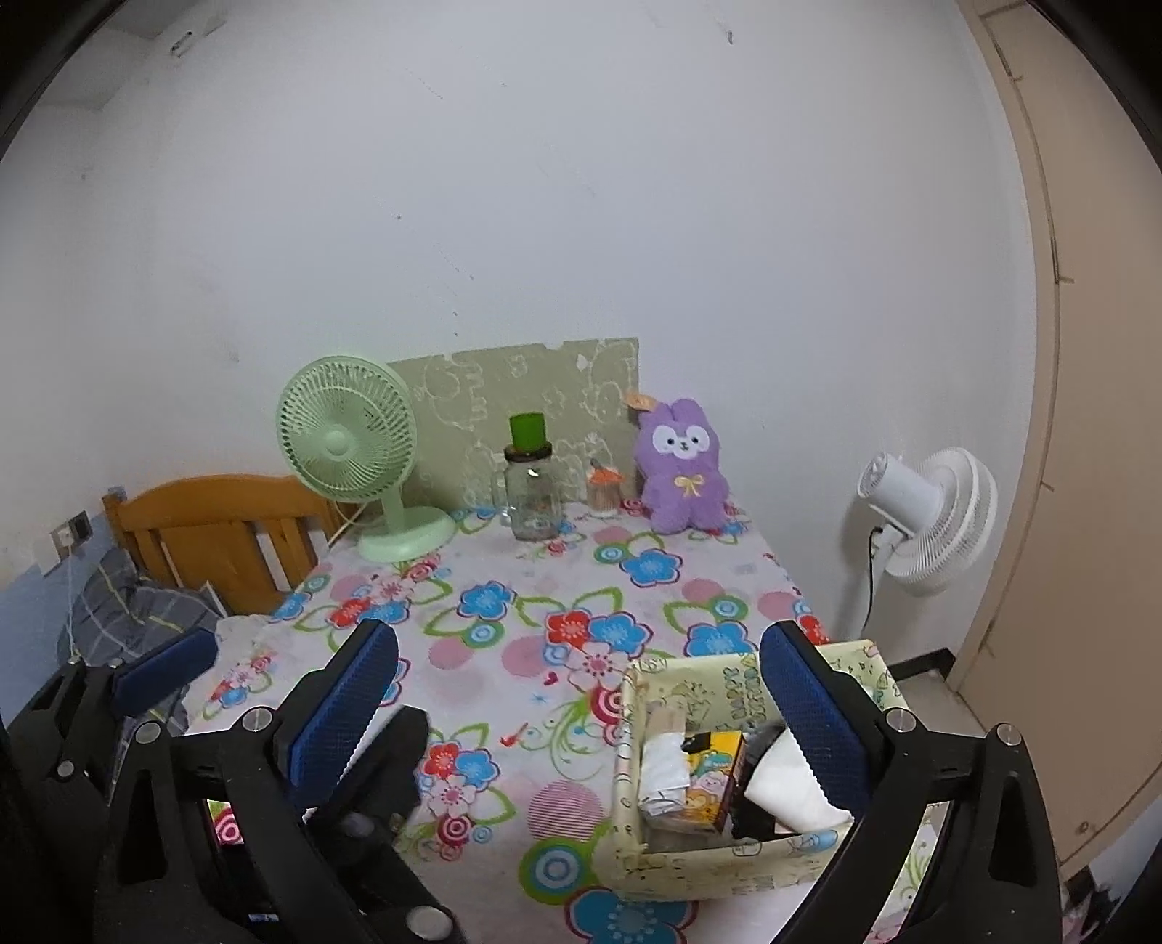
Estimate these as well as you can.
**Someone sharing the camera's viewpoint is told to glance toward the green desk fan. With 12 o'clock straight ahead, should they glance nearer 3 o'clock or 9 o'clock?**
9 o'clock

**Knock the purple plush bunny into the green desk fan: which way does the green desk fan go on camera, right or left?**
Left

